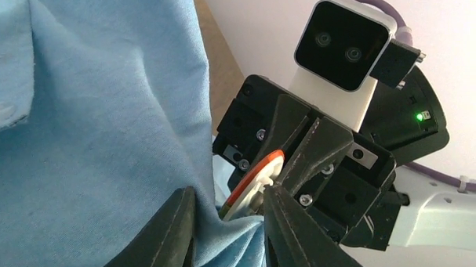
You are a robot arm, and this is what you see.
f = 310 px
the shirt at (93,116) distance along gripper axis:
32 mm
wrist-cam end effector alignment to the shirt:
Left: 53 mm, then up: 13 mm
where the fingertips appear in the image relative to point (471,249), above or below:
Above
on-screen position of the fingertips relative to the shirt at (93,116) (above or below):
Below
